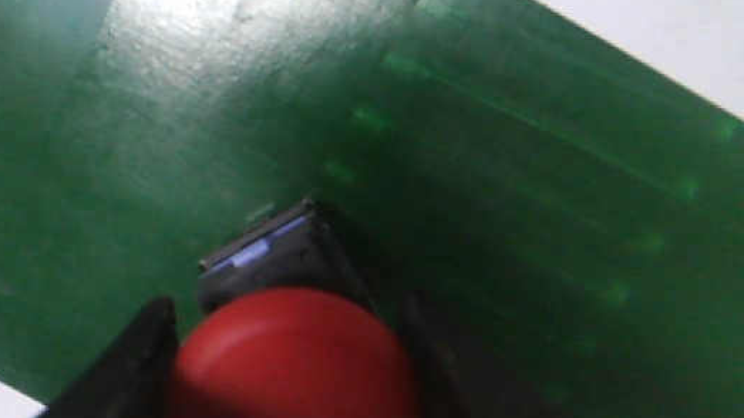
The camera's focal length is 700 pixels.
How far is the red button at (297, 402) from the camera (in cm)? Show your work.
Actual span ≈ 3.3 cm
Opposite edges: (168, 402), (416, 402)
Span in pixels = 416 - 168 = 248 px
Distance = focal length * actual span / span in pixels = 700 * 3.3 / 248 = 9.3 cm
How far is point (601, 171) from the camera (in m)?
0.17
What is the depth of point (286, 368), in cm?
9.1
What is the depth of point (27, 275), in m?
0.17
